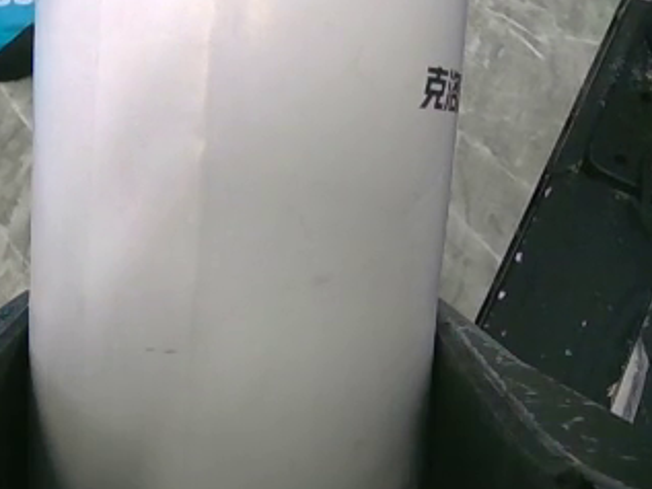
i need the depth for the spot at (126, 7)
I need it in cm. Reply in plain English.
Seen from the camera, the spot at (126, 7) lies at a depth of 9.0 cm.

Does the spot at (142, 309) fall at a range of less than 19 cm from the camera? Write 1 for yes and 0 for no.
1

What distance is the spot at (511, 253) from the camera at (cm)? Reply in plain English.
In camera coordinates, the spot at (511, 253) has a depth of 37.3 cm.

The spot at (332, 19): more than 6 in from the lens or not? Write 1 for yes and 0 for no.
0

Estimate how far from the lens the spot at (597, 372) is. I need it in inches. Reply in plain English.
From the lens, the spot at (597, 372) is about 13.8 in away.

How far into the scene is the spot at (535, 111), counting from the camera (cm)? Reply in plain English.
Relative to the camera, the spot at (535, 111) sits at a depth of 40.7 cm.

